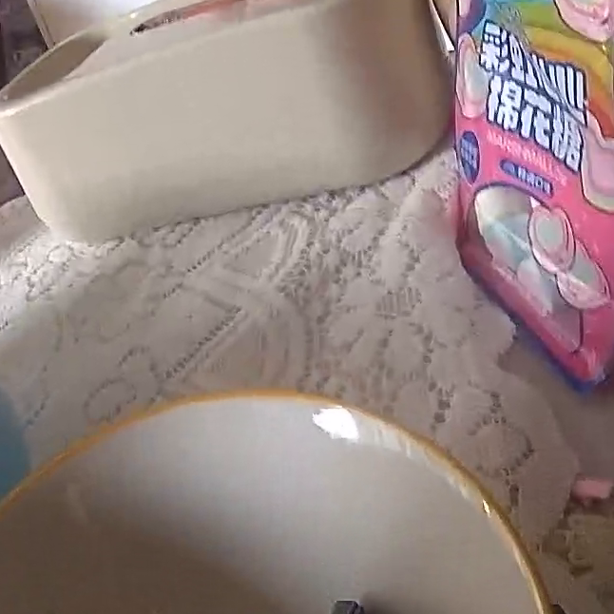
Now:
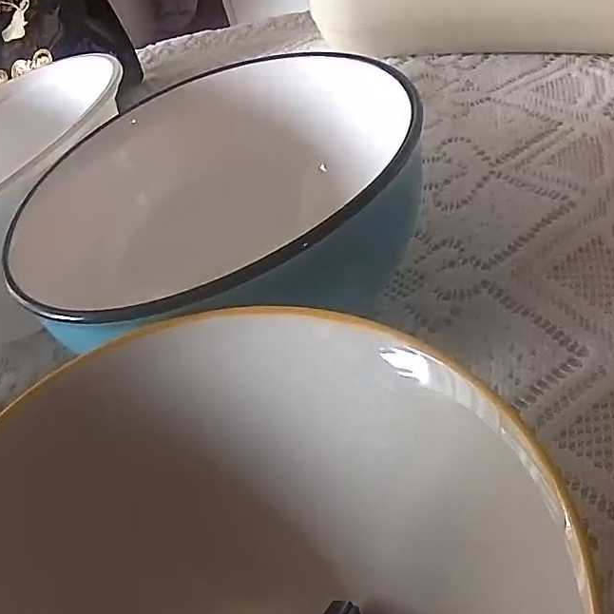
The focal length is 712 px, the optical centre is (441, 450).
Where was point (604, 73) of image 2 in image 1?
[302, 224]
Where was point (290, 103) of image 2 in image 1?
out of view
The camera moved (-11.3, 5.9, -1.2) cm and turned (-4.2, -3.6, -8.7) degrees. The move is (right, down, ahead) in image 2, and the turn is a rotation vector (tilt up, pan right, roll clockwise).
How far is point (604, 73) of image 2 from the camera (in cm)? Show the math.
Same point in image 1: (302, 224)
Lens distortion: too large to triangulate
Depth ≈ 32.7 cm
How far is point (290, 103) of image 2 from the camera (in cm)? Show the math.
Same point in image 1: out of view, so can't triangulate
Depth ≈ 23.5 cm
